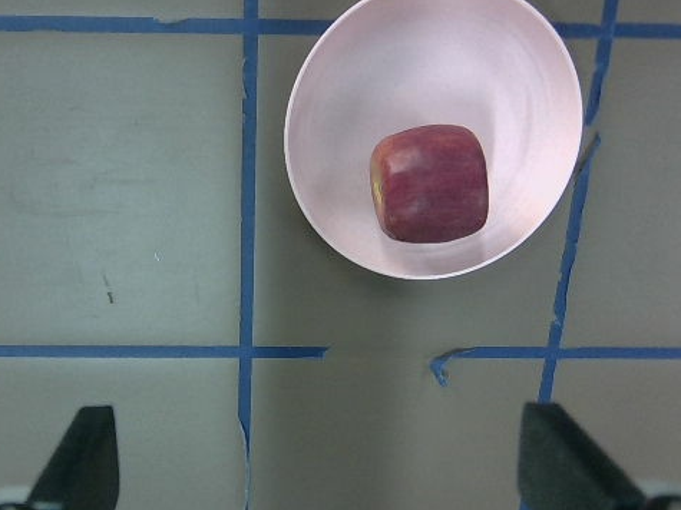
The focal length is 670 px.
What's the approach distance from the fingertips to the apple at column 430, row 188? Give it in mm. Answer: 251 mm forward.
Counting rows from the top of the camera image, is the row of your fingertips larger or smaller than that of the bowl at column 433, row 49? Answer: The row number is larger for the fingertips.
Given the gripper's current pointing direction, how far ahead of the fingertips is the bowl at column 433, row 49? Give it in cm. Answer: About 31.6 cm along the axis.
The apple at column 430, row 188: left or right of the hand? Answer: Hmm, right.
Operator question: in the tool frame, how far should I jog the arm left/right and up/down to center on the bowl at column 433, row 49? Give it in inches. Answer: To line the gripper up with the bowl at column 433, row 49 in its own frame, it should move 3.6 in right and 4.5 in up.
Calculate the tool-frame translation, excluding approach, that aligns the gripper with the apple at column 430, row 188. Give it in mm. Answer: Move the gripper 79 mm right and 30 mm up.
